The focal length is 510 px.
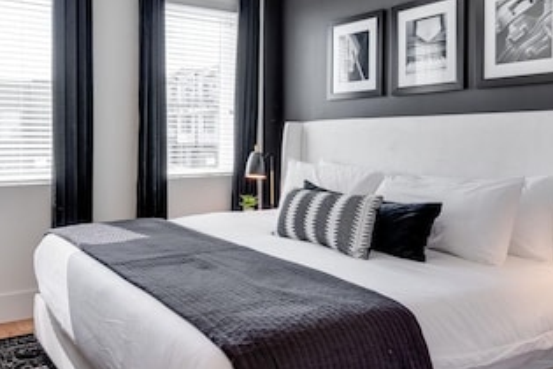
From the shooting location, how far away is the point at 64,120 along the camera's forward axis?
11.4 ft

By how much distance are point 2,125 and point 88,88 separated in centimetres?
67

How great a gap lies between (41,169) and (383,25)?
2.69m

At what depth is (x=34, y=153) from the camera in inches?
139

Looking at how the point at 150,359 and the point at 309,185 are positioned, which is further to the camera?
the point at 309,185

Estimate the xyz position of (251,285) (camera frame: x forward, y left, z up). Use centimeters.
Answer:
(196, 11, -38)

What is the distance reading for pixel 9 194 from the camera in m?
3.40

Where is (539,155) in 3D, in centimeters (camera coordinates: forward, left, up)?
(291, -130, 15)

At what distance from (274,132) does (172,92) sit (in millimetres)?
1058

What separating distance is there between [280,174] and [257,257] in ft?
7.43

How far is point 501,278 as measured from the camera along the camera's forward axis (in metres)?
2.34

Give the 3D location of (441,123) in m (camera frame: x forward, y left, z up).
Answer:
(3.33, -0.95, 0.37)

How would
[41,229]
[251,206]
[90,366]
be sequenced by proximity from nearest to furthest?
[90,366] < [41,229] < [251,206]

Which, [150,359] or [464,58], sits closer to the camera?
[150,359]

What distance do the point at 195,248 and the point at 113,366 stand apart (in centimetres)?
81

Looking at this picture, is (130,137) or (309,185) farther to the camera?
(130,137)

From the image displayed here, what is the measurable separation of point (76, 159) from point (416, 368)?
2699mm

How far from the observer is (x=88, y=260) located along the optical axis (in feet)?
7.42

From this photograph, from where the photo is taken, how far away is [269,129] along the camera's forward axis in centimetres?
483

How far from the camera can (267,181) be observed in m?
4.64

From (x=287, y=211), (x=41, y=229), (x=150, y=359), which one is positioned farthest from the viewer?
(x=41, y=229)

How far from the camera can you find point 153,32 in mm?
3926

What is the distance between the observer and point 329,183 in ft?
11.1
